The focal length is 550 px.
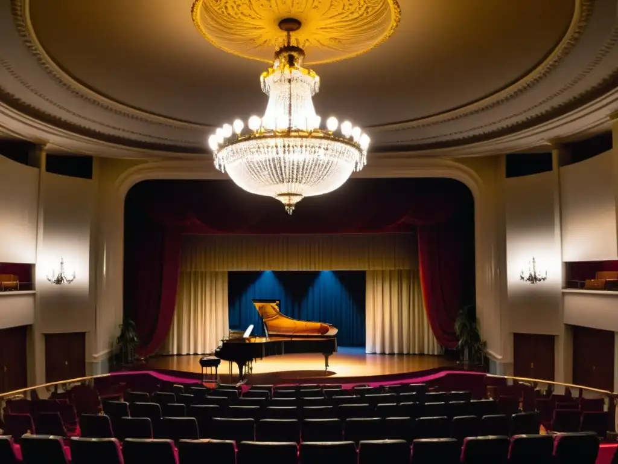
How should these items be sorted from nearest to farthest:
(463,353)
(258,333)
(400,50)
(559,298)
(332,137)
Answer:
1. (332,137)
2. (400,50)
3. (559,298)
4. (463,353)
5. (258,333)

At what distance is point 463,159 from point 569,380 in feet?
17.4

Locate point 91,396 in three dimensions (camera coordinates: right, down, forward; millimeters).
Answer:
(-3293, 2480, 8328)

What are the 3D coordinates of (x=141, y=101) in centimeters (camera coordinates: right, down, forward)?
(-286, -223, 938)

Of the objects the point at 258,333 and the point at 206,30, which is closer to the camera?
the point at 206,30

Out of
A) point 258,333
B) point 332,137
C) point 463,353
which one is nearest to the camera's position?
point 332,137

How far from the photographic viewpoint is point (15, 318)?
35.0 ft

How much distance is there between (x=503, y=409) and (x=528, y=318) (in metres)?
5.26

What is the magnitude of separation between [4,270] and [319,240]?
812 centimetres

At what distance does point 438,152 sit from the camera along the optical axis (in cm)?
1259

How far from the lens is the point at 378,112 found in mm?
10195

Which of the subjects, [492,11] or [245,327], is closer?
[492,11]

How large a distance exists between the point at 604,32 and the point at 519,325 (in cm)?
703

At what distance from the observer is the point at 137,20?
6.31 meters

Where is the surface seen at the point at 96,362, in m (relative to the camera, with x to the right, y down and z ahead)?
(-4.69, 2.88, 12.14)

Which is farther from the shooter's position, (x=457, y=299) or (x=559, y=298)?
(x=457, y=299)

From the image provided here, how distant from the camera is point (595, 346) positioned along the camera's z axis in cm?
1074

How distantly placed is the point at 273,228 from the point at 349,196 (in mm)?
2161

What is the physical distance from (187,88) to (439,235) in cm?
857

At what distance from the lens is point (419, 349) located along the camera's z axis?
16344mm

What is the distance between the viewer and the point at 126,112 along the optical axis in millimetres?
9844

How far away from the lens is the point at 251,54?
7086 millimetres

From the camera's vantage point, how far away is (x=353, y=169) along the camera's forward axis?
6715 mm
